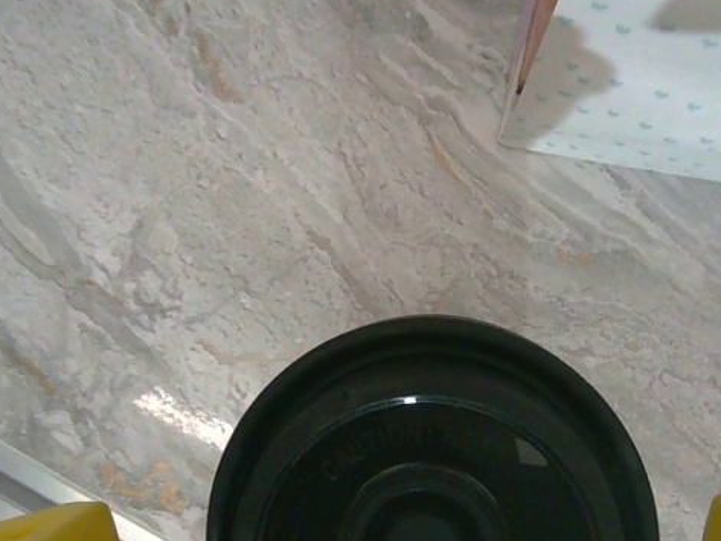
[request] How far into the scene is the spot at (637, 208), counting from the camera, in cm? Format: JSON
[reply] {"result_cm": 21.7}
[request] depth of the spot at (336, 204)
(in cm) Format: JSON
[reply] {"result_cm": 23.4}
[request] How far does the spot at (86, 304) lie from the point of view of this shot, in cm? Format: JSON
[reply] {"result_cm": 24.6}
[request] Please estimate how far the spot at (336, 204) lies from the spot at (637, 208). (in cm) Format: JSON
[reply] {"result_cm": 11.4}
